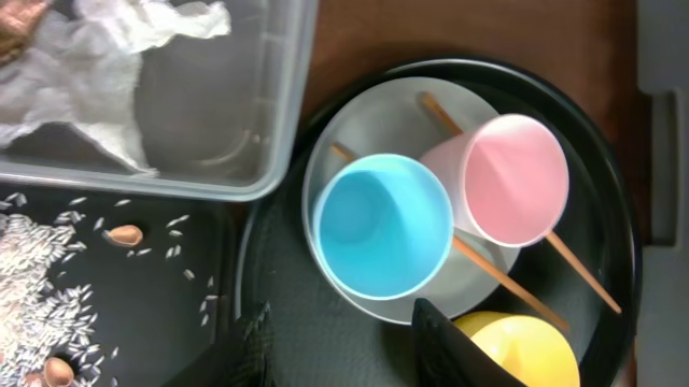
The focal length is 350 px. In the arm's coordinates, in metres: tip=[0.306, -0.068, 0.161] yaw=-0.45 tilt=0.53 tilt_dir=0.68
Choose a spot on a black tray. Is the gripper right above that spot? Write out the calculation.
Black tray: pixel (340, 348)
Where the gripper would land: (288, 243)
Error right in the image ≈ 0.040 m
Error up in the image ≈ -0.084 m
Image right, in the arm's axes = (cos(yaw), sin(yaw)) = (cos(-0.45), sin(-0.45)) = (0.900, -0.435)
Image up, in the arm's axes = (-sin(yaw), cos(yaw)) = (0.435, 0.900)
Move = error right × image right + error up × image up = 0.040 × (0.900, -0.435) + (-0.084) × (0.435, 0.900) = (-0.001, -0.093) m
Goal = tip + move = (0.306, -0.068) + (-0.001, -0.093) = (0.305, -0.161) m
Distance to move = √((-0.001)² + (-0.093)²) = 0.093 m
Lined up (within 0.02 m)? 0.093 ≥ 0.02, so no
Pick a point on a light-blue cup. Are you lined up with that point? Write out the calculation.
Light-blue cup: pixel (383, 208)
Where the gripper would land: (288, 243)
Error right in the image ≈ 0.070 m
Error up in the image ≈ 0.027 m
Image right, in the arm's axes = (cos(yaw), sin(yaw)) = (cos(-0.45), sin(-0.45)) = (0.900, -0.435)
Image up, in the arm's axes = (-sin(yaw), cos(yaw)) = (0.435, 0.900)
Move = error right × image right + error up × image up = 0.070 × (0.900, -0.435) + 0.027 × (0.435, 0.900) = (0.075, -0.006) m
Goal = tip + move = (0.306, -0.068) + (0.075, -0.006) = (0.381, -0.074) m
Distance to move = √(0.075² + (-0.006)²) = 0.075 m
Lined up (within 0.02 m)? 0.075 ≥ 0.02, so no
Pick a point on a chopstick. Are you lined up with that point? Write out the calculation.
Chopstick: pixel (429, 101)
Where the gripper would land: (288, 243)
Error right in the image ≈ 0.107 m
Error up in the image ≈ 0.110 m
Image right, in the arm's axes = (cos(yaw), sin(yaw)) = (cos(-0.45), sin(-0.45)) = (0.900, -0.435)
Image up, in the arm's axes = (-sin(yaw), cos(yaw)) = (0.435, 0.900)
Move = error right × image right + error up × image up = 0.107 × (0.900, -0.435) + 0.110 × (0.435, 0.900) = (0.144, 0.052) m
Goal = tip + move = (0.306, -0.068) + (0.144, 0.052) = (0.450, -0.016) m
Distance to move = √(0.144² + 0.052²) = 0.153 m
Lined up (within 0.02 m)? 0.153 ≥ 0.02, so no
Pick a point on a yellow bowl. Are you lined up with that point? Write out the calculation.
Yellow bowl: pixel (520, 340)
Where the gripper would land: (288, 243)
Error right in the image ≈ 0.177 m
Error up in the image ≈ -0.077 m
Image right, in the arm's axes = (cos(yaw), sin(yaw)) = (cos(-0.45), sin(-0.45)) = (0.900, -0.435)
Image up, in the arm's axes = (-sin(yaw), cos(yaw)) = (0.435, 0.900)
Move = error right × image right + error up × image up = 0.177 × (0.900, -0.435) + (-0.077) × (0.435, 0.900) = (0.126, -0.146) m
Goal = tip + move = (0.306, -0.068) + (0.126, -0.146) = (0.432, -0.214) m
Distance to move = √(0.126² + (-0.146)²) = 0.193 m
Lined up (within 0.02 m)? 0.193 ≥ 0.02, so no
